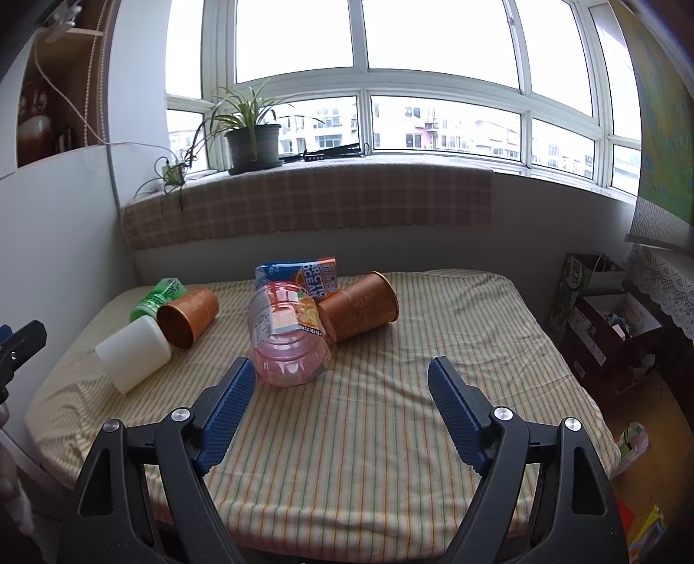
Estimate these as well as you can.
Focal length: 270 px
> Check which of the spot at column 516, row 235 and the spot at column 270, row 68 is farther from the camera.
spot at column 270, row 68
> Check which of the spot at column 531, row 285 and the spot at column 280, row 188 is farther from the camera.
spot at column 531, row 285
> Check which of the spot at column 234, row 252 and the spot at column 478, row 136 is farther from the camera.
spot at column 478, row 136
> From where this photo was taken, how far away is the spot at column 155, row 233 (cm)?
54.4
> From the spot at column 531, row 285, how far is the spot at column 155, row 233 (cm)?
97.6
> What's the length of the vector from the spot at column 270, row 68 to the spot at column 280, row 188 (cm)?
96.4
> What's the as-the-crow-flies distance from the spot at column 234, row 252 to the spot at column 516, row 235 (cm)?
65.1
